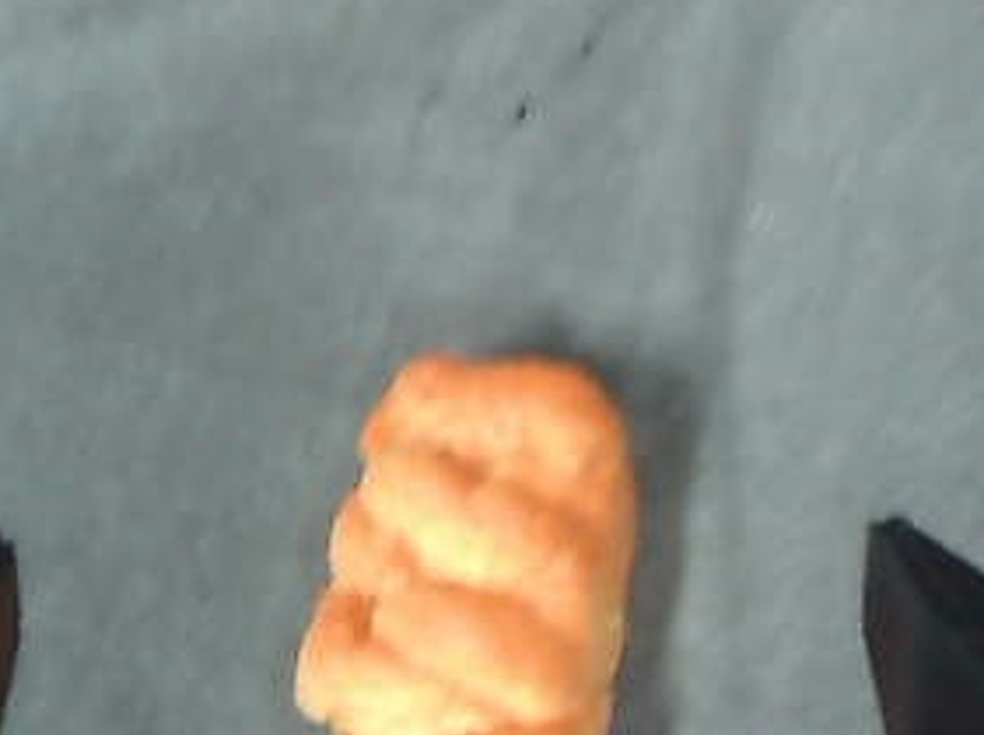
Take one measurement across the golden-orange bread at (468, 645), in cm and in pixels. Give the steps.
True size ≈ 5.6 cm
Edge pixels: (315, 613), (610, 676)
Size in pixels = sqrt((610 - 315)^2 + (676 - 613)^2) = 302 px
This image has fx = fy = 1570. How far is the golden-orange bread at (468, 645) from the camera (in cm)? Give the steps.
Distance from the camera = focal length * true size / size in pixels = 1570 * 5.6 / 302 = 29.1 cm
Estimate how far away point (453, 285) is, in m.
0.357
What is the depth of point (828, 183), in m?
0.336
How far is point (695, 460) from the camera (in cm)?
32.2
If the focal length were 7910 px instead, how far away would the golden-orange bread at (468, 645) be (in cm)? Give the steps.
Distance from the camera = focal length * true size / size in pixels = 7910 * 5.6 / 302 = 146.7 cm
